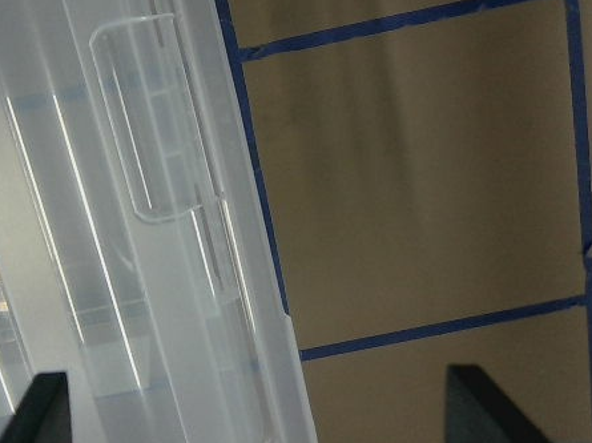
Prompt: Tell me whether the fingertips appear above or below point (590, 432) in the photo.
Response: In the photo, the fingertips are above point (590, 432).

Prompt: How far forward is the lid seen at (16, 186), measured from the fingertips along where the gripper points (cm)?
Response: Still 19.4 cm.

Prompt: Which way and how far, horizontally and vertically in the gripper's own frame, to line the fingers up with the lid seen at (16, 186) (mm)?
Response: Go 121 mm to the left and 21 mm up.

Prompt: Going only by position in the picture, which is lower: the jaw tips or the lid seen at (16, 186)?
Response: In the picture, the jaw tips appear lower than the lid seen at (16, 186).

